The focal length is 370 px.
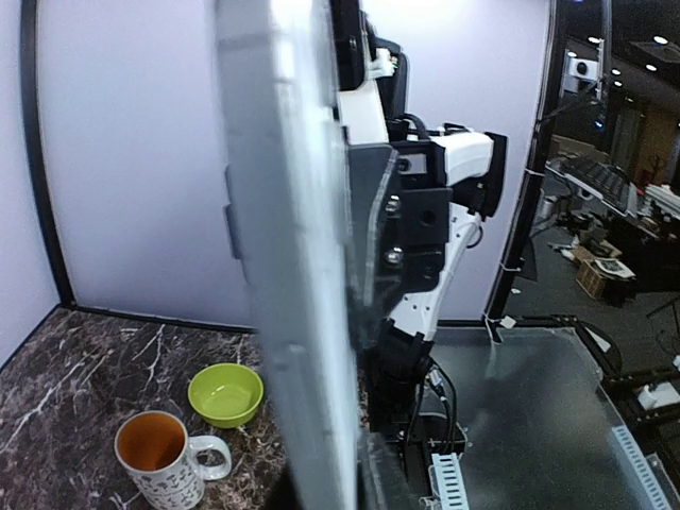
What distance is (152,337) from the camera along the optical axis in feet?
2.143

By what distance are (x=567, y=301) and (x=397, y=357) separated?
2.562 meters

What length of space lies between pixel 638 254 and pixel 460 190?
3.220m

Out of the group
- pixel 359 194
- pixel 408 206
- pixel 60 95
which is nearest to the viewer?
pixel 359 194

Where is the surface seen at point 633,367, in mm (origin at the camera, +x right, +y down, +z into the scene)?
(1935, 707, 1695)

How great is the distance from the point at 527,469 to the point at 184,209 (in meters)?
0.749

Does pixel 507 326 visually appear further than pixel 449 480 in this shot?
Yes

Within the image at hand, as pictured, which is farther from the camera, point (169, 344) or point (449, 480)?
point (169, 344)

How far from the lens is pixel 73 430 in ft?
1.398

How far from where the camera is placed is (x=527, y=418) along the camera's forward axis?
52.8cm

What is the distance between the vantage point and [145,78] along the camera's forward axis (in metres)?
0.545

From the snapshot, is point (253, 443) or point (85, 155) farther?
point (85, 155)

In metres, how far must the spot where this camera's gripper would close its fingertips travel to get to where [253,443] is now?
0.455

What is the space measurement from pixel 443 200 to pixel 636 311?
129.32 inches

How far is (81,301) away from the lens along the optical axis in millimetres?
773

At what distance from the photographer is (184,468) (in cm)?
33.1

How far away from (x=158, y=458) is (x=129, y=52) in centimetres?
66.6

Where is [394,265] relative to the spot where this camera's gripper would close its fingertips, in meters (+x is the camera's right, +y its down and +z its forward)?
(0.022, -0.051, 0.049)

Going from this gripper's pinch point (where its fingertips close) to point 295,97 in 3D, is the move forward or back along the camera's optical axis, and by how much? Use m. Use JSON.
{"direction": "back", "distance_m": 0.053}

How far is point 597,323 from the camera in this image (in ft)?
6.949

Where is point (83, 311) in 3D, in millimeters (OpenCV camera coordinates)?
(-560, 125, 688)

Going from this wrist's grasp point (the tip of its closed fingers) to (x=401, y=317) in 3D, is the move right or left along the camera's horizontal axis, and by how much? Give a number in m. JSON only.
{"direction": "right", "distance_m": 0.095}

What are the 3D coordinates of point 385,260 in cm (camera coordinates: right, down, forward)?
(2.1, 0.2, 14.1)

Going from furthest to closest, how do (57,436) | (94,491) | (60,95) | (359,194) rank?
(60,95) → (57,436) → (94,491) → (359,194)

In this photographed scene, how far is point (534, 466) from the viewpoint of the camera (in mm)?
437

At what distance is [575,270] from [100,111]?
3532 millimetres

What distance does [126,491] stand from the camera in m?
0.366
